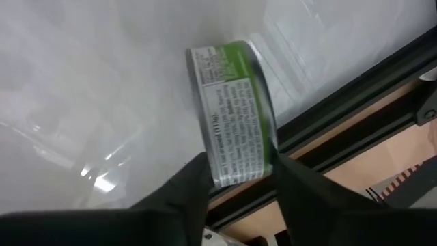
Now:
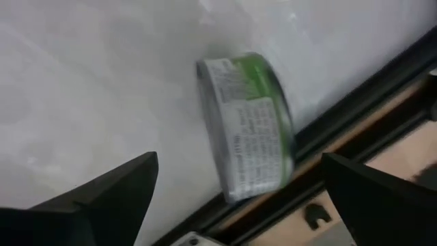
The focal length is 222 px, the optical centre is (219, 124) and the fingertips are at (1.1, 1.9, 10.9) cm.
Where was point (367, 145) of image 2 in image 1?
[351, 143]
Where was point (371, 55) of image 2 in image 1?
[362, 54]
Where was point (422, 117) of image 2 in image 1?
[408, 119]
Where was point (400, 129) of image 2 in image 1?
[385, 130]
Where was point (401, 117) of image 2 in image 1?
[387, 118]
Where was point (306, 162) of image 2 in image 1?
[289, 154]
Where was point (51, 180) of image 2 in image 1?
[54, 151]
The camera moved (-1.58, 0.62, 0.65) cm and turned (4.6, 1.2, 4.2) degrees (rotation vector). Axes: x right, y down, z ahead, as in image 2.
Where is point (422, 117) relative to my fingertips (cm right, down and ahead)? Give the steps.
Match in image 1: (408, 119)
Lens distortion: small
With the camera's turn undone = (408, 119) rotated by (-4.6, -1.2, -4.2) degrees = (400, 123)
Shift in x = 400 - 422 = -22 px
Pixels from centre = 400 - 219 = 181 px
Depth = (focal length * move right - pixels from centre * move ahead) / shift = (222 * (-1.58) - 181 * 0.65) / (-22) = (-350.76 - 117.65) / (-22) = -468.41 / (-22) = 21.3 cm
Right of the camera: about 19.7 cm
Down from the camera: about -0.7 cm
Offset = (right, down, depth) - fingertips = (19.7, -0.7, 21.3) - (1.1, 1.9, 10.9) = (18.6, -2.6, 10.4) cm
Would closing now pinch that exact spot? no
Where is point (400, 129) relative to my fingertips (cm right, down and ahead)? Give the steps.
Match in image 1: (385, 130)
Lens distortion: small
With the camera's turn undone = (385, 130) rotated by (-4.6, -1.2, -4.2) degrees = (379, 136)
Shift in x = 379 - 400 = -21 px
Pixels from centre = 379 - 219 = 160 px
Depth = (focal length * move right - pixels from centre * move ahead) / shift = (222 * (-1.58) - 160 * 0.65) / (-21) = (-350.76 - 104) / (-21) = -454.76 / (-21) = 21.7 cm
Right of the camera: about 17.9 cm
Down from the camera: about 0.5 cm
Offset = (right, down, depth) - fingertips = (17.9, 0.5, 21.7) - (1.1, 1.9, 10.9) = (16.8, -1.4, 10.8) cm
Would closing now pinch that exact spot? no
